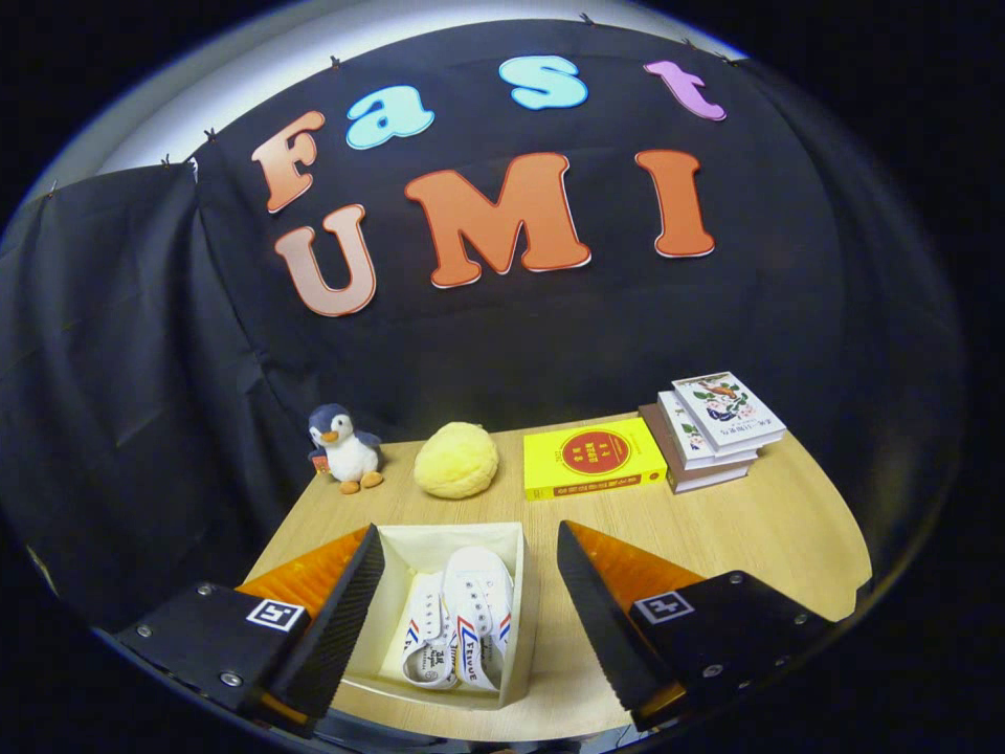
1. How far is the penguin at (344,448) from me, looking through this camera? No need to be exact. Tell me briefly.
70 centimetres, roughly.
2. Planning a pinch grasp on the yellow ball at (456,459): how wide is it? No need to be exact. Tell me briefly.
I'd say 15 centimetres.
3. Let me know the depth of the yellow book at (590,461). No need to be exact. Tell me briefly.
Close to 58 centimetres.
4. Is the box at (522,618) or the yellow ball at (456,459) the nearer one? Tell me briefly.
That would be the box.
